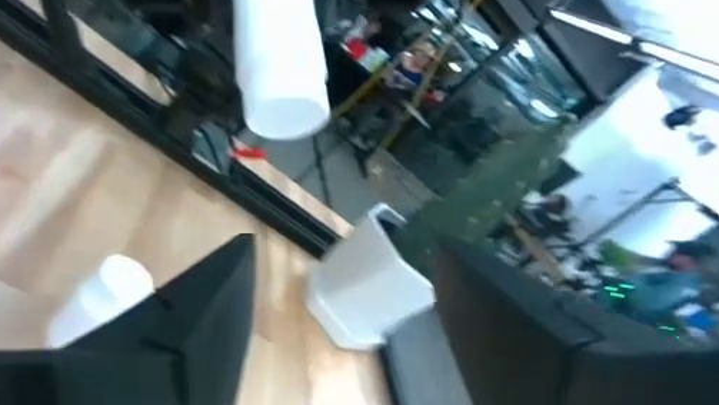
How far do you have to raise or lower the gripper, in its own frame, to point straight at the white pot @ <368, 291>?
Move 253 mm down.
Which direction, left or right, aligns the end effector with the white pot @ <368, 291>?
Going by the photo, right.
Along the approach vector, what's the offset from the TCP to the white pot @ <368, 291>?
Around 358 mm forward.
